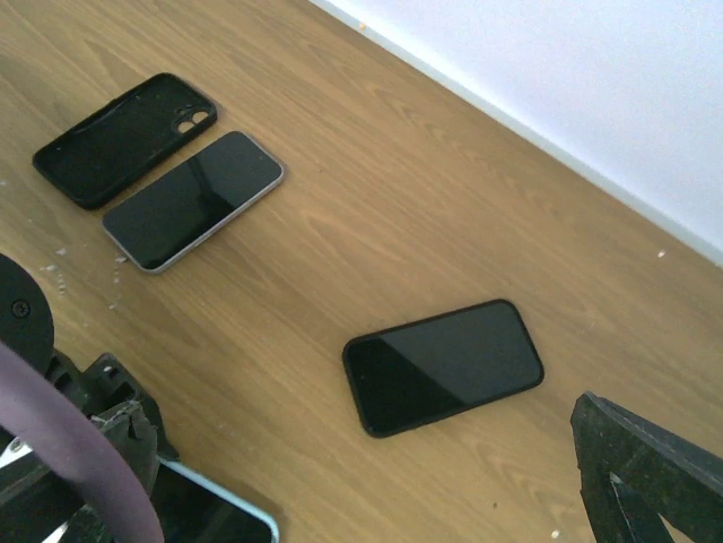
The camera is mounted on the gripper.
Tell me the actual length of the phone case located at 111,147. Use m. 0.152 meters
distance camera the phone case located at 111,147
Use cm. 38.7 centimeters
